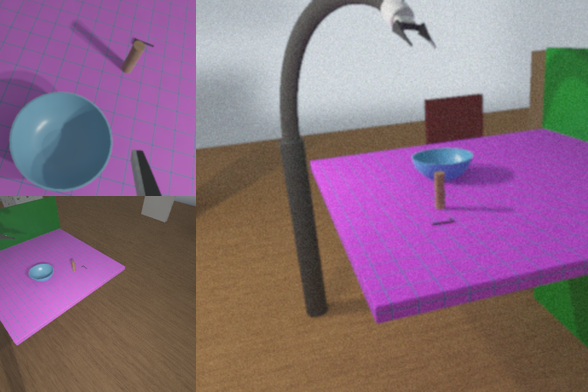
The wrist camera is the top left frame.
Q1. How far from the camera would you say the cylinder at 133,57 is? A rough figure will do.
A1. 50 centimetres

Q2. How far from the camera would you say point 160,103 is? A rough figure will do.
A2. 53 centimetres

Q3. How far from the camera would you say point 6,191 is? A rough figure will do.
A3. 41 centimetres

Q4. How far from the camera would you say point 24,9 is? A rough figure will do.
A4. 57 centimetres

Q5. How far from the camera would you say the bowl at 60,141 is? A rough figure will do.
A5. 46 centimetres

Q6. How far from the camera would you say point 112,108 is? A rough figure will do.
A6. 51 centimetres

